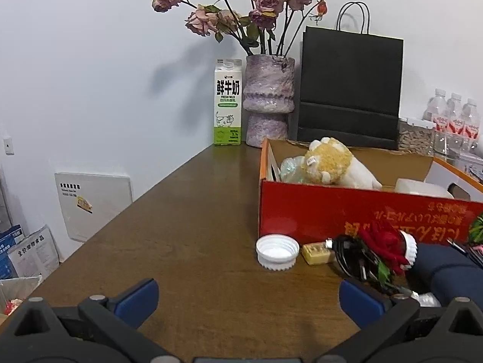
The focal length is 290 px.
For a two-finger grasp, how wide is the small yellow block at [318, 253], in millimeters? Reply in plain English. The small yellow block at [318, 253] is roughly 29 millimeters across.
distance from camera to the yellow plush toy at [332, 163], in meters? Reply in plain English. The yellow plush toy at [332, 163] is at a depth of 0.372 meters.
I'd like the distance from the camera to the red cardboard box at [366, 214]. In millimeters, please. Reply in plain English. The red cardboard box at [366, 214] is at a depth of 274 millimeters.
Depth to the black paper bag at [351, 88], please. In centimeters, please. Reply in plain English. The black paper bag at [351, 88] appears at a camera distance of 62.6 centimeters.
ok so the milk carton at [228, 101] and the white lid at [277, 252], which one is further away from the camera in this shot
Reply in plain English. Of the milk carton at [228, 101] and the white lid at [277, 252], the camera is farther from the milk carton.
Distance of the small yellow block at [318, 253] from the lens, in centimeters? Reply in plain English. The z-distance from the camera to the small yellow block at [318, 253] is 27.3 centimeters.
